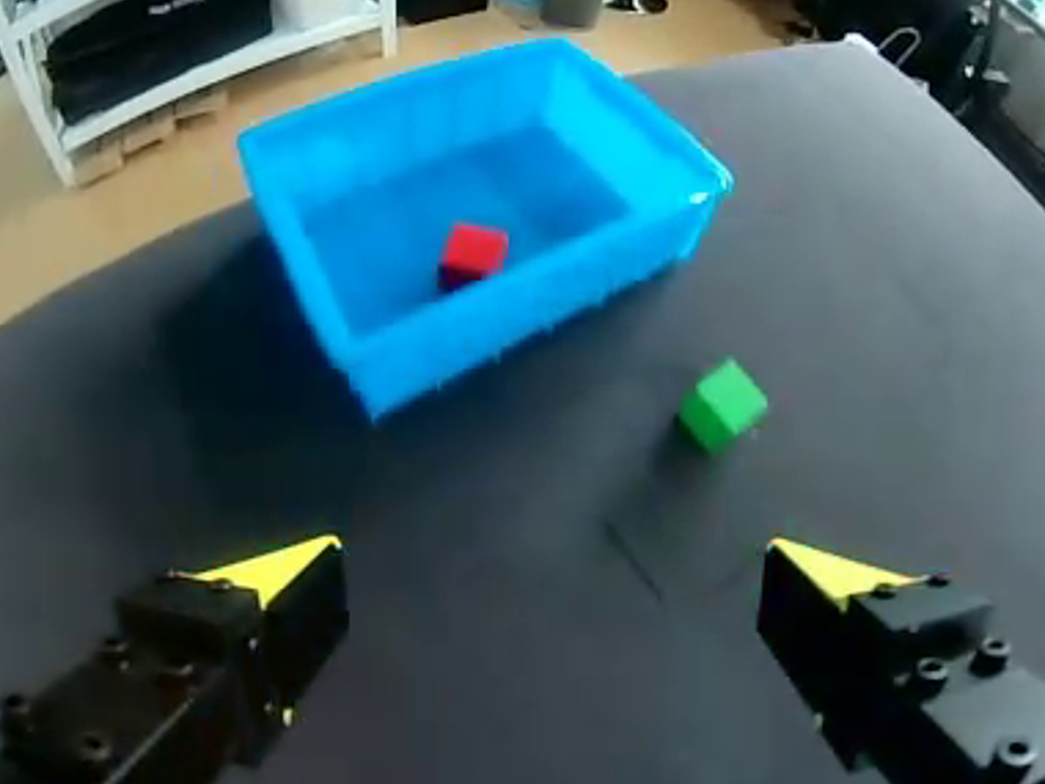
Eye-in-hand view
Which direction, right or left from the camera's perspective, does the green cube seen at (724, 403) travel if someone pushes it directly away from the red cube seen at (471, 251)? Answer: right
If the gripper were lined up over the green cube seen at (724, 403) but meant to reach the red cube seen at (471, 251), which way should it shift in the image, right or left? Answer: left
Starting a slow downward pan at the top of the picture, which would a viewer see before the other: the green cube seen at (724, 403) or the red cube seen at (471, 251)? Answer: the red cube
